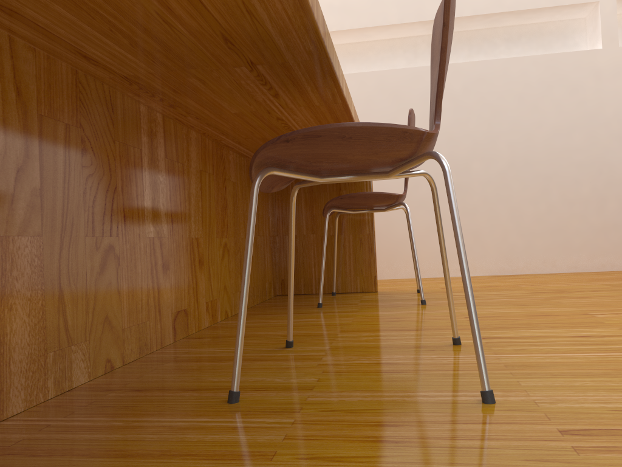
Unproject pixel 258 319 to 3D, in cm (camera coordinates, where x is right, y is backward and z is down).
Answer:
(-16, -166, 27)

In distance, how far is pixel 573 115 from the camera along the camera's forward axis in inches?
116

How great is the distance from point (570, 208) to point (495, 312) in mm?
1668

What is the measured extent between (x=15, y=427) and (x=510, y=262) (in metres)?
2.73

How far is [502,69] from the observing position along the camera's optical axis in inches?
119

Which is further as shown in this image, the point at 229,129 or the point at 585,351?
the point at 229,129

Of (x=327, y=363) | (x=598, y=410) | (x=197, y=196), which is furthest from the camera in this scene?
(x=197, y=196)

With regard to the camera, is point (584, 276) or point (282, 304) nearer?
point (282, 304)

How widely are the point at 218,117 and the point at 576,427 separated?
106cm

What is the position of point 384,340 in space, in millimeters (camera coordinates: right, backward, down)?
(164, -1210, 241)

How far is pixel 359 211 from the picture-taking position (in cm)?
206

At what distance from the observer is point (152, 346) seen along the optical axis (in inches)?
47.5

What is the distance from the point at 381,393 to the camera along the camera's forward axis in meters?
0.79

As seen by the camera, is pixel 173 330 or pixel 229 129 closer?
pixel 173 330

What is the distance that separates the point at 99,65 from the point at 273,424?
682 mm

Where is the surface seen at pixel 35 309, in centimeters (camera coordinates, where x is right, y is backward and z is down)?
(-42, -83, 12)

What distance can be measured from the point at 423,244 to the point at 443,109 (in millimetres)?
778

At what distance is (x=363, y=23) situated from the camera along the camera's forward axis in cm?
314

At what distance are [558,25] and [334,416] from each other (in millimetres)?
3207

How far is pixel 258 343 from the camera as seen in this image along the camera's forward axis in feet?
4.09

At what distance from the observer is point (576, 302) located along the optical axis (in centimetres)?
170

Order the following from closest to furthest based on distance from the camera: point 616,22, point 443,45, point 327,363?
point 443,45, point 327,363, point 616,22

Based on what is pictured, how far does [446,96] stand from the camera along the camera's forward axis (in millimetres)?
3058
